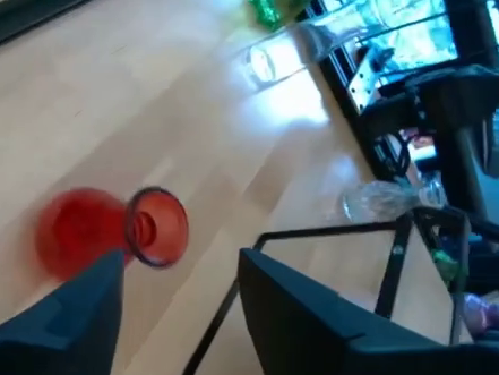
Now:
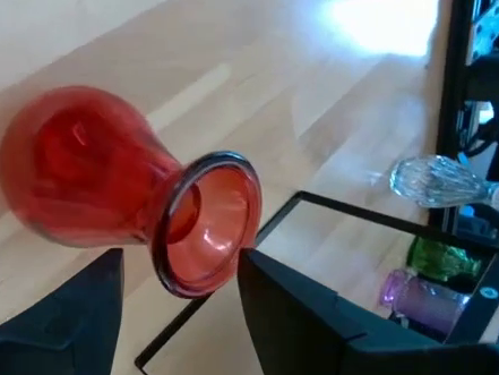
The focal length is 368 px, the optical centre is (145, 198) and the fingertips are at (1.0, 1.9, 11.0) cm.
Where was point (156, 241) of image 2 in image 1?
[130, 246]
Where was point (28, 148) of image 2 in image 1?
[51, 234]
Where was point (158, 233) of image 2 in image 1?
[128, 242]
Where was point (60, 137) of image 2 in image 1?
[70, 218]
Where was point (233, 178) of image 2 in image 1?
[163, 201]
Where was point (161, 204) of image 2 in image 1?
[123, 227]
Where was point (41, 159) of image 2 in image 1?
[59, 236]
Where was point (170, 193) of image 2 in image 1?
[126, 219]
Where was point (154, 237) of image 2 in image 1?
[128, 246]
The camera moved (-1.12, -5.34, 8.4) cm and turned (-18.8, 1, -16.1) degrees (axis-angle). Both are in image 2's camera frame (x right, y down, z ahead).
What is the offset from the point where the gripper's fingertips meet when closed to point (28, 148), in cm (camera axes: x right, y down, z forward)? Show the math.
In image 1: (51, 234)
Lens distortion: small
Corrected for the turn = (51, 234) rotated by (18.8, -1, 16.1) degrees = (52, 83)
Shift in y = 83 - 148 = -65 px
Pixels from centre = 83 - 198 = -115 px
Depth = (focal length * move down - pixels from centre * move ahead) / shift = (368 * (-5.34) - (-115) * 8.4) / (-65) = (-1965.12 - (-966)) / (-65) = -999.12 / (-65) = 15.4 cm
Right of the camera = (x - centre x) * depth / focal length = (28 - 145) * 15.4 / 368 = -4.9 cm
Down from the camera = (y - centre y) * depth / focal length = (148 - 198) * 15.4 / 368 = -2.1 cm
Offset = (right, down, depth) - fingertips = (-4.9, -2.1, 15.4) - (1.0, 1.9, 11.0) = (-5.9, -4.0, 4.4) cm
Between the fingers? no
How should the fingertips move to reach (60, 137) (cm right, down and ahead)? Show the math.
In image 1: (70, 218)
Lens distortion: small
Corrected for the turn = (70, 218) rotated by (18.8, -1, 16.1) degrees = (74, 72)
Shift in y = 72 - 137 = -65 px
Pixels from centre = 72 - 198 = -126 px
Depth = (focal length * move down - pixels from centre * move ahead) / shift = (368 * (-5.34) - (-126) * 8.4) / (-65) = (-1965.12 - (-1058.4)) / (-65) = -906.72 / (-65) = 13.9 cm
Right of the camera = (x - centre x) * depth / focal length = (60 - 145) * 13.9 / 368 = -3.2 cm
Down from the camera = (y - centre y) * depth / focal length = (137 - 198) * 13.9 / 368 = -2.3 cm
Offset = (right, down, depth) - fingertips = (-3.2, -2.3, 13.9) - (1.0, 1.9, 11.0) = (-4.2, -4.2, 2.9) cm
Between the fingers? no
